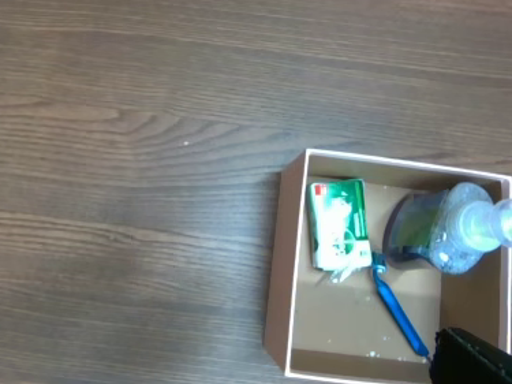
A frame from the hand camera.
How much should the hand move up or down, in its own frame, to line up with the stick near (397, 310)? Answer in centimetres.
The TCP, moving up or down in the tool frame to center on the stick near (397, 310), needs to go 24.1 centimetres down.
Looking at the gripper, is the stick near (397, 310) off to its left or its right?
Pretty sure it's right.
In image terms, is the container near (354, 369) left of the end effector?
nope
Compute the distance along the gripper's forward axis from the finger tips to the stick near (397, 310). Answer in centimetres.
I'd say 28.0 centimetres.
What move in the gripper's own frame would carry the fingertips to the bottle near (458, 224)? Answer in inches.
You'd move 7.6 inches right, 4.4 inches down and 9.3 inches forward.
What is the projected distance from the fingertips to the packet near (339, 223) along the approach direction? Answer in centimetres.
30.9 centimetres ahead.
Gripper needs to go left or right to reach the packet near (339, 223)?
Right, judging by the image.
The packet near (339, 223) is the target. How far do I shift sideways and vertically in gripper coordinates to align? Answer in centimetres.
The in-plane displacement from the gripper axis to the packet near (339, 223) amounts to 11.9 centimetres right and 15.5 centimetres down.
